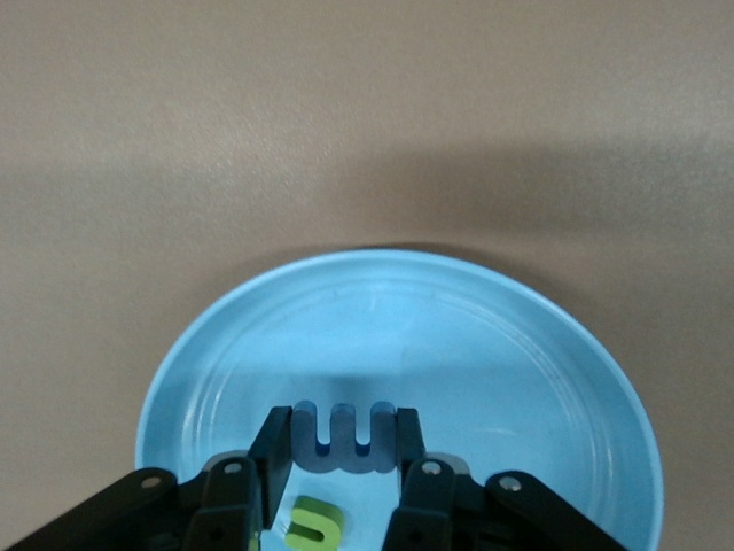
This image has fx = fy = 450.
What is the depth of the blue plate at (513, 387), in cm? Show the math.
True size ≈ 16.8 cm
Edges: (173, 346), (647, 419)
Size in pixels = √((647 − 173)² + (419 − 346)²) = 480 px
Distance = focal length × true size ÷ size in pixels = 450 × 16.8 ÷ 480 = 15.8 cm
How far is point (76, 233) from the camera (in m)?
0.185
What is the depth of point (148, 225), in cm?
18.1
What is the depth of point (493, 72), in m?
0.156
